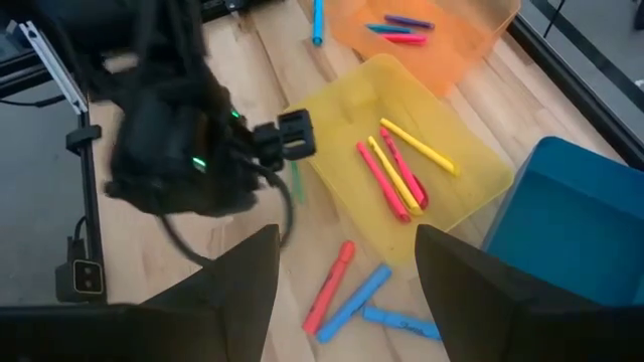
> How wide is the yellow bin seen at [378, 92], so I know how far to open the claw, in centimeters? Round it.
Best guess: 19 centimeters.
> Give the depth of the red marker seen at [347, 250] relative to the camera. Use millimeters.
The depth is 419 millimeters.
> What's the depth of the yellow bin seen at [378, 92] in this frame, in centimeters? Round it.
I'd say 52 centimeters.
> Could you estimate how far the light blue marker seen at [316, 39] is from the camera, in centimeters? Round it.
Around 57 centimeters.
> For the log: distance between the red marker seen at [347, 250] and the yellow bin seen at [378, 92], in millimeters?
I get 262 millimeters.
